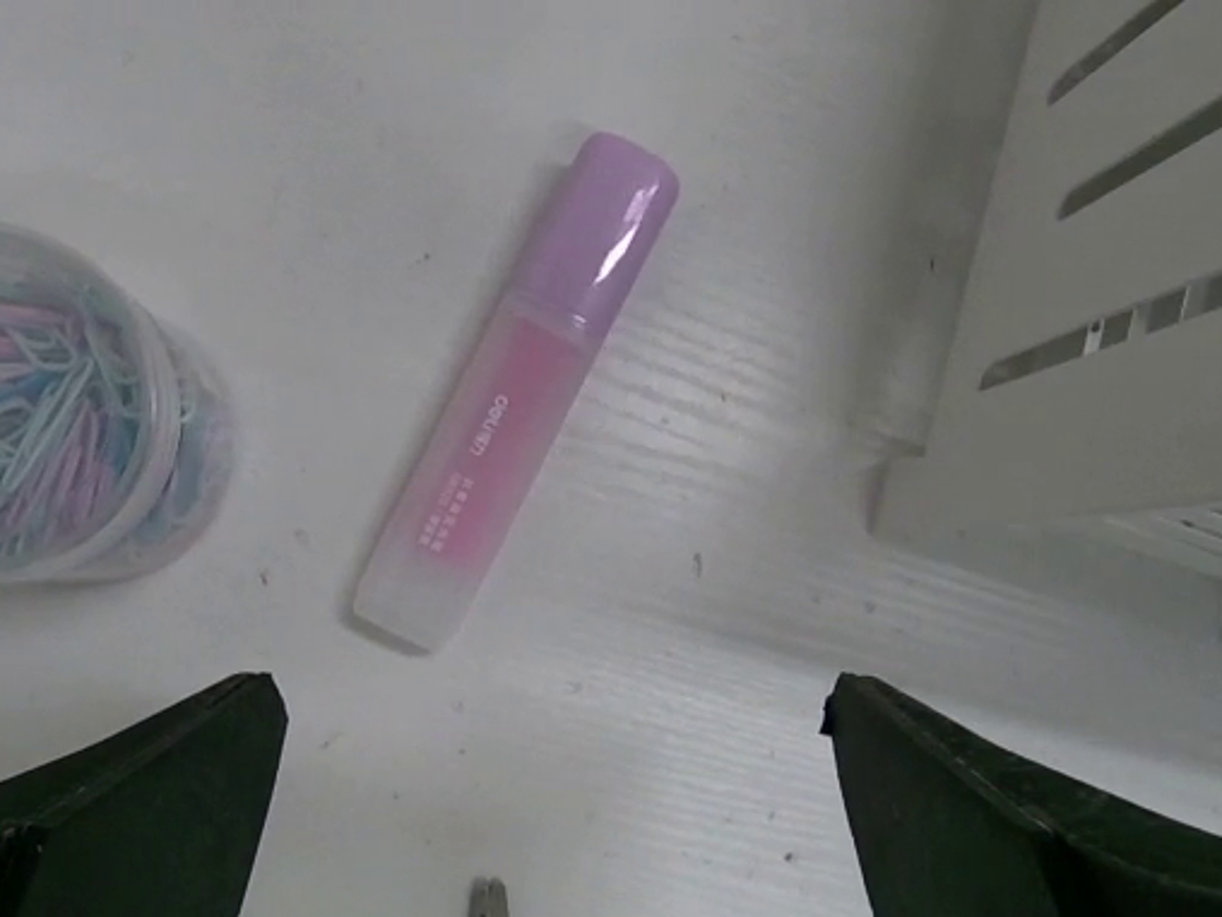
Give an estimate of the overall length of the pink highlighter at <448, 528>. (in millimeters) 117 millimeters
How wide must the gripper open to fit around the pink highlighter at <448, 528> (millimeters)? 23 millimeters
Q: distance between the round translucent box at <20, 432> and the pink highlighter at <448, 528> (millimeters)? 80 millimeters
